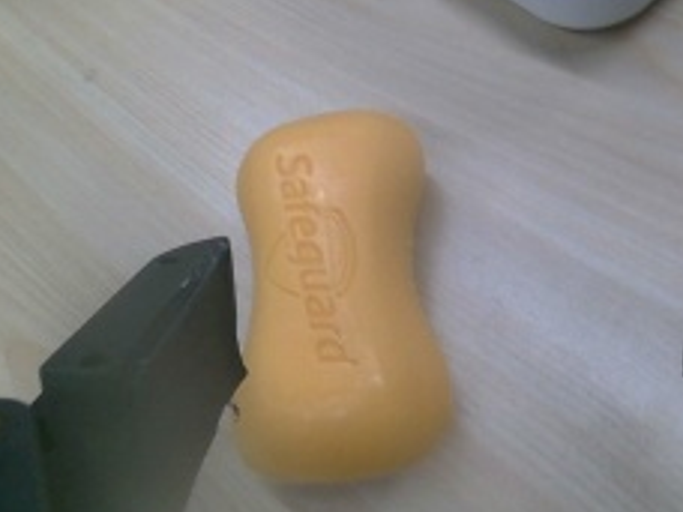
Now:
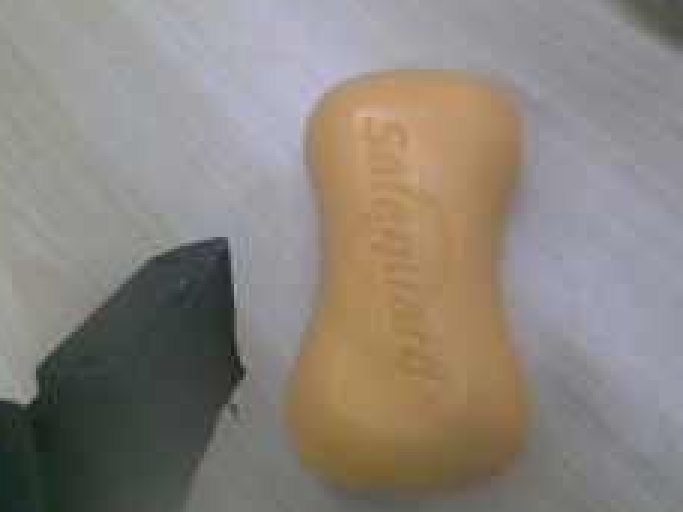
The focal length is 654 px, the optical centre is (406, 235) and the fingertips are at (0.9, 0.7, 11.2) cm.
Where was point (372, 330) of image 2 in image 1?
[293, 329]
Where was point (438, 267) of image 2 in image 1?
[345, 267]
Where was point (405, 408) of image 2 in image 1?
[325, 392]
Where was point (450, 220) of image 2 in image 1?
[353, 226]
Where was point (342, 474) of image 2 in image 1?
[285, 470]
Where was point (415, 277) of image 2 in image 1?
[326, 278]
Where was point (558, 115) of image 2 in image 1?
[464, 138]
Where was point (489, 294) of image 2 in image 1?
[402, 290]
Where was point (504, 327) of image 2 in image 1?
[430, 324]
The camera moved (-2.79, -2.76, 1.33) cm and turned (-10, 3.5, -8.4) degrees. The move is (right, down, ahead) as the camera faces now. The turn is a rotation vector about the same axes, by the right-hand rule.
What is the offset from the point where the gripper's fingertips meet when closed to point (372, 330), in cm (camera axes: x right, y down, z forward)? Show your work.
Match in image 1: (293, 329)
Lens distortion: small
Without the rotation = (293, 329) rotated by (10, -3.5, 8.4) degrees = (248, 195)
Disparity in y = 195 - 330 = -135 px
Pixels from centre = 195 - 235 = -40 px
Depth = (focal length * move down - pixels from centre * move ahead) / disparity = (654 * (-2.76) - (-40) * 1.33) / (-135) = (-1805.04 - (-53.2)) / (-135) = -1751.84 / (-135) = 13.0 cm
Right of the camera = (x - centre x) * depth / focal length = (372 - 406) * 13.0 / 654 = -0.7 cm
Down from the camera = (y - centre y) * depth / focal length = (330 - 235) * 13.0 / 654 = 1.9 cm
From the fingertips = (right, down, depth) - fingertips = (-0.7, 1.9, 13.0) - (0.9, 0.7, 11.2) = (-1.6, 1.2, 1.8) cm
If I closed now, would that point be between the fingertips? maybe
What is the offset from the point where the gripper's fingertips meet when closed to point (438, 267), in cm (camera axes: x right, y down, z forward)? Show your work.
Match in image 1: (345, 267)
Lens distortion: small
Without the rotation = (345, 267) rotated by (10, -3.5, 8.4) degrees = (308, 140)
Disparity in x = 308 - 438 = -130 px
Pixels from centre = 308 - 406 = -98 px
Depth = (focal length * move right - pixels from centre * move ahead) / disparity = (654 * (-2.79) - (-98) * 1.33) / (-130) = (-1824.66 - (-130.34)) / (-130) = -1694.32 / (-130) = 13.0 cm
Right of the camera = (x - centre x) * depth / focal length = (438 - 406) * 13.0 / 654 = 0.6 cm
Down from the camera = (y - centre y) * depth / focal length = (267 - 235) * 13.0 / 654 = 0.6 cm
From the fingertips = (right, down, depth) - fingertips = (0.6, 0.6, 13.0) - (0.9, 0.7, 11.2) = (-0.3, -0.1, 1.8) cm
If I closed now, would that point be between the fingertips? no
